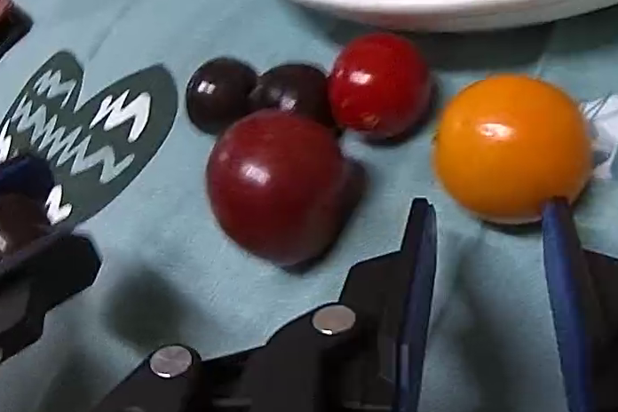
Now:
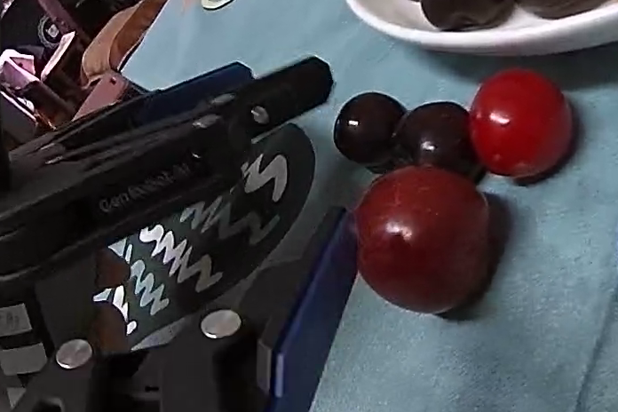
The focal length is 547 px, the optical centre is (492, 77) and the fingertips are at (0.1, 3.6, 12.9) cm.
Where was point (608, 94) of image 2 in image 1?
[476, 79]
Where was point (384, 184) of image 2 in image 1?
[245, 128]
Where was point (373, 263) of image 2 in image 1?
[223, 206]
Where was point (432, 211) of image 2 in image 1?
[289, 161]
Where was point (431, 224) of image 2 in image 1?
[285, 174]
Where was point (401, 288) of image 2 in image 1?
[249, 234]
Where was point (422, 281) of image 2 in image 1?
[270, 230]
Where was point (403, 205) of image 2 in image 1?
[261, 151]
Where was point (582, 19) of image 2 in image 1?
out of view
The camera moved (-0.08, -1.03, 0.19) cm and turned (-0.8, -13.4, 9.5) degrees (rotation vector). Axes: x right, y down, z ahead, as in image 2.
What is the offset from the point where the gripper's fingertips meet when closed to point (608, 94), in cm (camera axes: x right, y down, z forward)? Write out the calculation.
In image 1: (476, 79)
Lens distortion: small
With the camera's turn undone = (476, 79) rotated by (0.8, 13.4, -9.5) degrees = (605, 63)
Parallax in y = 63 − 94 = -31 px
Pixels from centre = 63 − 77 = -14 px
Depth = (focal length × move down − pixels from centre × move ahead) ÷ parallax = (547 × (-1.03) − (-14) × 0.19) ÷ (-31) = (-563.41 − (-2.66)) ÷ (-31) = -560.75 ÷ (-31) = 18.1 cm
Right of the camera = (x − centre x) × depth ÷ focal length = (608 − 492) × 18.1 ÷ 547 = 3.8 cm
Down from the camera = (y − centre y) × depth ÷ focal length = (94 − 77) × 18.1 ÷ 547 = 0.6 cm
Offset = (right, down, depth) − fingertips = (3.8, 0.6, 18.1) − (0.1, 3.6, 12.9) = (3.7, -3.0, 5.2) cm
Is that point where the fingertips would close? no
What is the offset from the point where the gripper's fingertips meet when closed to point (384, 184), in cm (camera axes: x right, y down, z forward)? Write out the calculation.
In image 1: (245, 128)
Lens distortion: too large to triangulate
Estimated depth ≈ 14.6 cm
Right of the camera = (x − centre x) × depth ÷ focal length = (384 − 492) × 14.6 ÷ 547 = -2.9 cm
Down from the camera = (y − centre y) × depth ÷ focal length = (184 − 77) × 14.6 ÷ 547 = 2.9 cm
Offset = (right, down, depth) − fingertips = (-2.9, 2.9, 14.6) − (0.1, 3.6, 12.9) = (-3.0, -0.7, 1.7) cm
Is that point where the fingertips would close? no
